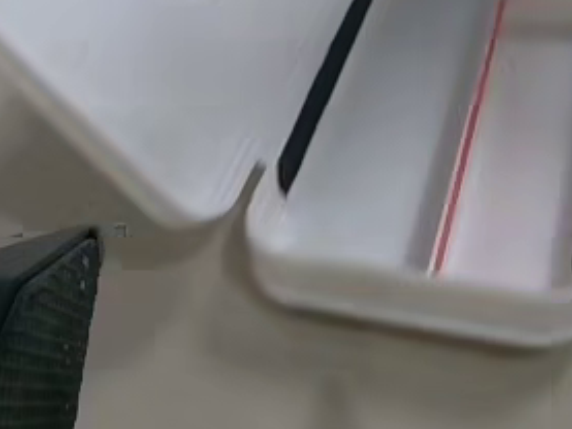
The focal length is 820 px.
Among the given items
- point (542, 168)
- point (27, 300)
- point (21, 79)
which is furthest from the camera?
point (542, 168)

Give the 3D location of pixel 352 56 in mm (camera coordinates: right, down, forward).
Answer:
(21, -52, 266)

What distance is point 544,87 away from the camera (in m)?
0.250

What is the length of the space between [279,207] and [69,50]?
0.223 feet

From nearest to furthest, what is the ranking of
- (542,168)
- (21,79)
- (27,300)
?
(27,300) → (21,79) → (542,168)

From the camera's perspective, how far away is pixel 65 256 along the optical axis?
0.091m

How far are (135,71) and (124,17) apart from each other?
0.044ft

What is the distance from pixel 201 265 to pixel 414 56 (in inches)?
4.10

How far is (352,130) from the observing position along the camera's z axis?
0.789 ft

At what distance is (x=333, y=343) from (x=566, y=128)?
0.325 feet

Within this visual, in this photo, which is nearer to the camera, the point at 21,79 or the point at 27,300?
the point at 27,300

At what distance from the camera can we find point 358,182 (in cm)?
22.5

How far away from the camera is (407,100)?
0.250 m

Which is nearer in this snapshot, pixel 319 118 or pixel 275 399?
pixel 275 399

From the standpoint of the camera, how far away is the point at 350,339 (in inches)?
7.65

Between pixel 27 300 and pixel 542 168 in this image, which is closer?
pixel 27 300

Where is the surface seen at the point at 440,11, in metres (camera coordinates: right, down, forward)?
(0.054, -0.071, 0.284)

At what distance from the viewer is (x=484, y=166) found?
229 mm

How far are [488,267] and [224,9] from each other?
0.321 feet

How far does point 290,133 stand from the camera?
0.225 meters

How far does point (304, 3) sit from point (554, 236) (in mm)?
104

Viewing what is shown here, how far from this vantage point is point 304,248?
8.18 inches

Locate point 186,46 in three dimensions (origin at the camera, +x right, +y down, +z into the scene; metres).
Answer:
(-0.025, -0.042, 0.205)
